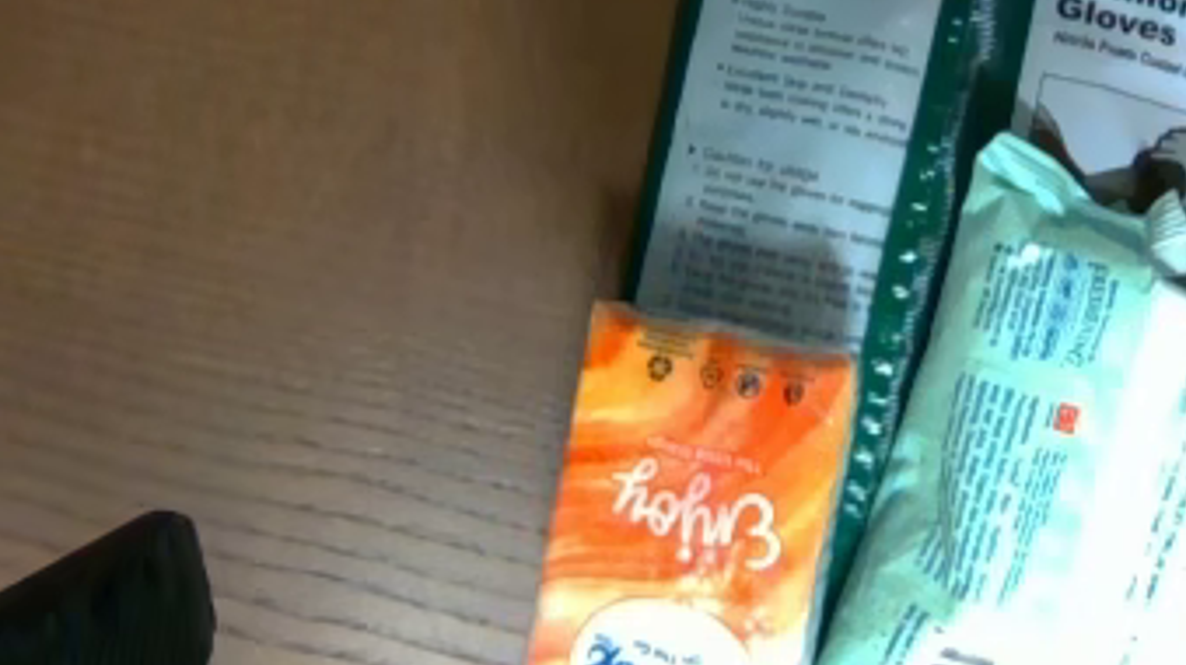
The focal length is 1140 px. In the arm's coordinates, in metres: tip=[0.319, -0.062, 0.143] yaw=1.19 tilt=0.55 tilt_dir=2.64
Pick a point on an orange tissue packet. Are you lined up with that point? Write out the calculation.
Orange tissue packet: pixel (690, 523)
Where the gripper would land: (662, 423)
Gap right in the picture: about 0.005 m
Gap up in the picture: about -0.017 m
Picture right, in the arm's axes = (cos(yaw), sin(yaw)) = (cos(1.19), sin(1.19)) = (0.372, 0.928)
Picture up, in the arm's axes = (-sin(yaw), cos(yaw)) = (-0.928, 0.372)
Move = gap right * picture right + gap up * picture up = 0.005 * (0.372, 0.928) + (-0.017) * (-0.928, 0.372) = (0.018, -0.002) m
Target = tip + move = (0.319, -0.062) + (0.018, -0.002) = (0.337, -0.064) m
Length of the move = sqrt(0.018^2 + (-0.002)^2) = 0.018 m
Lined up (within 0.02 m)? 0.018 < 0.02, so yes
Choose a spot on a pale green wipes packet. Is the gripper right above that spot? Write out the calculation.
Pale green wipes packet: pixel (1117, 369)
Where the gripper would land: (662, 423)
Gap right in the picture: about 0.086 m
Gap up in the picture: about 0.009 m
Picture right, in the arm's axes = (cos(yaw), sin(yaw)) = (cos(1.19), sin(1.19)) = (0.372, 0.928)
Picture up, in the arm's axes = (-sin(yaw), cos(yaw)) = (-0.928, 0.372)
Move = gap right * picture right + gap up * picture up = 0.086 * (0.372, 0.928) + 0.009 * (-0.928, 0.372) = (0.024, 0.083) m
Target = tip + move = (0.319, -0.062) + (0.024, 0.083) = (0.343, 0.021) m
Length of the move = sqrt(0.024^2 + 0.083^2) = 0.086 m
Lined up (within 0.02 m)? 0.086 >= 0.02, so no
